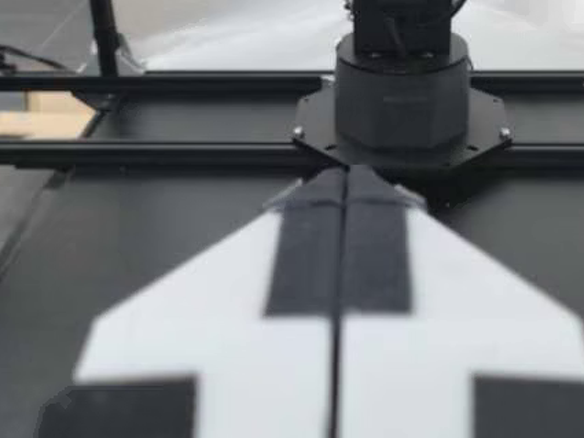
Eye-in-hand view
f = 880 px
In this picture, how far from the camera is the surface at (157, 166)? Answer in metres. 0.811 m
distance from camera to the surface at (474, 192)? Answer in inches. 29.4 in
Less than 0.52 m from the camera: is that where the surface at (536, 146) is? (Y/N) N
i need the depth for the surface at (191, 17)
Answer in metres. 1.055 m
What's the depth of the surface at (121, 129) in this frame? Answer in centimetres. 88.8 cm
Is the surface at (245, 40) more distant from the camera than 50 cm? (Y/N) Y
